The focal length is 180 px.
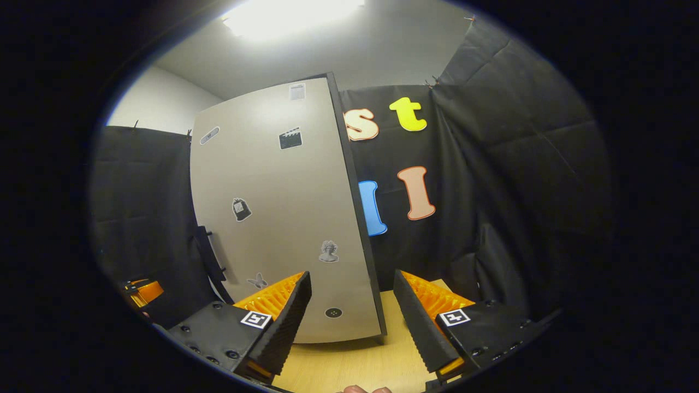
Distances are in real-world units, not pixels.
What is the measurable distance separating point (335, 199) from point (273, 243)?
161 millimetres

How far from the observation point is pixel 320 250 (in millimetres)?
324

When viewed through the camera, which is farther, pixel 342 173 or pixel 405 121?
pixel 405 121

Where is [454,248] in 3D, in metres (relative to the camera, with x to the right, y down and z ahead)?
(0.626, 0.326, 0.876)

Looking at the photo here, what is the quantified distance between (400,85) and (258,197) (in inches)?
47.84

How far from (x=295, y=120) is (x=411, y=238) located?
0.856 meters

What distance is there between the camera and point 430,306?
3.08 inches

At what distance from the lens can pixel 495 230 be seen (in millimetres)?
696

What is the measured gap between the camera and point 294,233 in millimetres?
321

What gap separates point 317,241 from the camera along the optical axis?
1.059 ft

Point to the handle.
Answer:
(209, 257)

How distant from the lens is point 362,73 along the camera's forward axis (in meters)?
0.962

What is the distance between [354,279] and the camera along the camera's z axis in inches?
12.97

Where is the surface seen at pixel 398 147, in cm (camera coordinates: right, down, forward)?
(27.1, -33.7, 90.5)

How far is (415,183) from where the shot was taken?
0.899 m

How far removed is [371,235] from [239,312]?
0.829m

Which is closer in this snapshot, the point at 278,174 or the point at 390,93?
the point at 278,174

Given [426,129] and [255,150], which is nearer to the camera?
[255,150]
